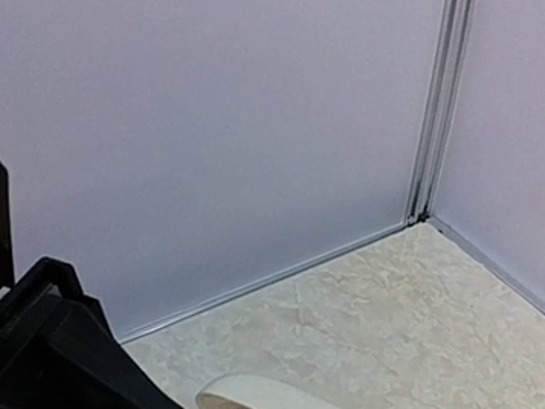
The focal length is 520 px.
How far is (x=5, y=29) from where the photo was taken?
0.411m

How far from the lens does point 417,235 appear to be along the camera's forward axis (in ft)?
2.566

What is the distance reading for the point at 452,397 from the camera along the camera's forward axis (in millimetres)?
533

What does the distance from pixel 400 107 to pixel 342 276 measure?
0.260 metres

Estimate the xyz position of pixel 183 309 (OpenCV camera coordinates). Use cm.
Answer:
(-12.1, 14.0, 69.2)

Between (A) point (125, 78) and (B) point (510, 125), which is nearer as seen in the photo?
(A) point (125, 78)

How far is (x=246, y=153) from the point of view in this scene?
0.630 meters

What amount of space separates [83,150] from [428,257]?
498mm

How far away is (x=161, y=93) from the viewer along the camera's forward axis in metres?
0.532

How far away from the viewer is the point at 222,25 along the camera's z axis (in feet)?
1.731

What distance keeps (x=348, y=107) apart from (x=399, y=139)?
4.99 inches

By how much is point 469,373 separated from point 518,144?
12.62 inches

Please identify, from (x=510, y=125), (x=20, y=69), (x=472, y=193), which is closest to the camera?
(x=20, y=69)

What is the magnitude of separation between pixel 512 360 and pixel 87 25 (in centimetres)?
60.2

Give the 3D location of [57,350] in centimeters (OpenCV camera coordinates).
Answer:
(-7.0, 4.5, 15.4)

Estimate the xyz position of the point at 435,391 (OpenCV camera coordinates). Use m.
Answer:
(0.183, 0.209, 0.540)

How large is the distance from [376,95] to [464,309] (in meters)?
0.314

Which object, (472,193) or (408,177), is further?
(408,177)

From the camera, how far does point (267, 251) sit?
732mm

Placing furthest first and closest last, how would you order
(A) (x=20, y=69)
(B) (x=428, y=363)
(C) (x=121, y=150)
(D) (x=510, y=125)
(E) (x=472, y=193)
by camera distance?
(E) (x=472, y=193), (D) (x=510, y=125), (B) (x=428, y=363), (C) (x=121, y=150), (A) (x=20, y=69)

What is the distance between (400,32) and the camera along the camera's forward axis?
2.178 feet

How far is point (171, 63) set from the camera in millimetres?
521
